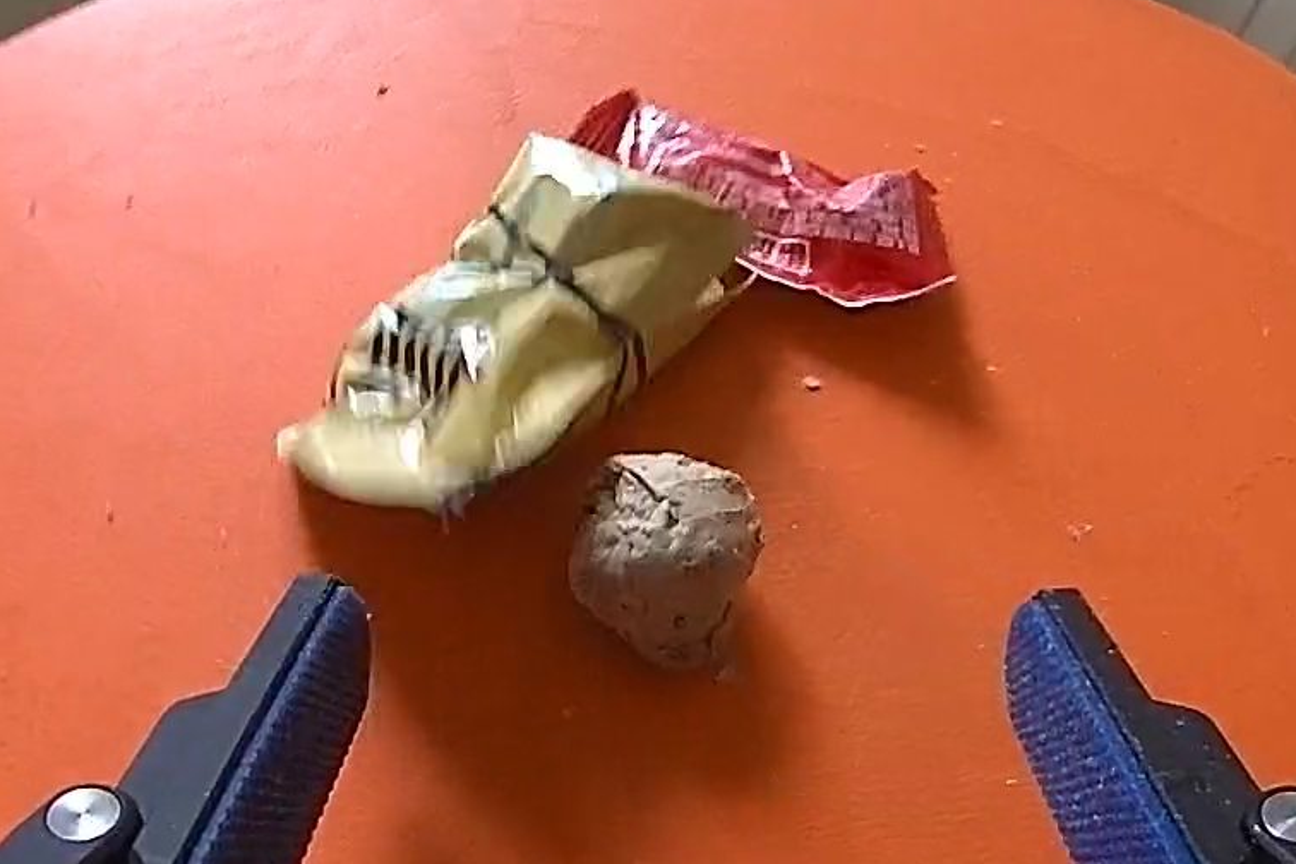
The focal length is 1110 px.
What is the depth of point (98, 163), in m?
0.175
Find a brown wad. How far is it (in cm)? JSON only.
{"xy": [667, 559], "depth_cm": 12.8}
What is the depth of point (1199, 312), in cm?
20.1
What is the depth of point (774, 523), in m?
0.158
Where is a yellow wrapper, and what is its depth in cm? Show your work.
Pixel: (513, 324)
Opposite edges: (369, 505), (664, 180)
Apparent size = sqrt((664 - 369)^2 + (505 - 180)^2) = 439 px
True size: about 5.7 cm
Depth = focal length * true size / apparent size = 1110 * 5.7 / 439 = 14.4 cm
